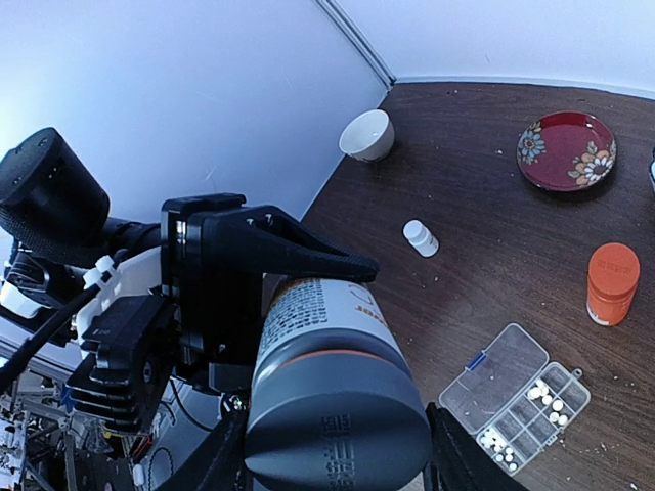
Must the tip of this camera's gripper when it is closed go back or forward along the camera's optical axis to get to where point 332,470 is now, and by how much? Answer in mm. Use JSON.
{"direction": "back", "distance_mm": 18}

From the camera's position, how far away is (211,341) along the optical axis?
0.160 meters

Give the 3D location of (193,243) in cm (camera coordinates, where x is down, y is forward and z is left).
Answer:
(0.1, 14.8, 6.2)

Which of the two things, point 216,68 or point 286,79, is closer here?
point 216,68

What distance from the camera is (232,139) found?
669 mm

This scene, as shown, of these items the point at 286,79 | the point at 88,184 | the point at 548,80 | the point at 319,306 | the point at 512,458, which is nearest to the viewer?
the point at 319,306

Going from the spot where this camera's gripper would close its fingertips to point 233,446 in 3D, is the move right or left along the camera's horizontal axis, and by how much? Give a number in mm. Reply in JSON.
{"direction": "left", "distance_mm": 26}

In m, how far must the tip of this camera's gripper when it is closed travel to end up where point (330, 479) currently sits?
0.019

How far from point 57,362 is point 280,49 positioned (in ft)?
2.728

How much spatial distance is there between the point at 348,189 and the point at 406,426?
0.652m

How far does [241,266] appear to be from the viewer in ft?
0.493

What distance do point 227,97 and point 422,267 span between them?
1.618 feet

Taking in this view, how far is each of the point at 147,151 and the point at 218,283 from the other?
544 millimetres

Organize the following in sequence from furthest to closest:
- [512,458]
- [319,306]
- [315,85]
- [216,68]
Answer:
[315,85] > [216,68] > [512,458] > [319,306]

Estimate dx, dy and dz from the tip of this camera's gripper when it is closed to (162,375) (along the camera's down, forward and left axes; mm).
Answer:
(-4, 23, 67)

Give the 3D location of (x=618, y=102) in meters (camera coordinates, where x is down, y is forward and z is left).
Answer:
(-0.224, 0.393, -0.460)

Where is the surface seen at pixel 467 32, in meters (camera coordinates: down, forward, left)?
(-0.405, 0.550, -0.260)

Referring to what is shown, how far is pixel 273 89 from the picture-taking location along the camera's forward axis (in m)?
0.688

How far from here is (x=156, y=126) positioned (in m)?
0.569

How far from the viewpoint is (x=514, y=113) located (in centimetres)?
52.6

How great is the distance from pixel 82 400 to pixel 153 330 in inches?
1.40

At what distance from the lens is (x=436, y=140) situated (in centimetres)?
61.7

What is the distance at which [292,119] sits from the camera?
0.733 m

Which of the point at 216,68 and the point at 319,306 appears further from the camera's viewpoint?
the point at 216,68

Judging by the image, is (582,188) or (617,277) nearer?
(617,277)

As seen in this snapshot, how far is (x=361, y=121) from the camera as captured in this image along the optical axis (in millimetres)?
696

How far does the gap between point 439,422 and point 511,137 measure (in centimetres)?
55.2
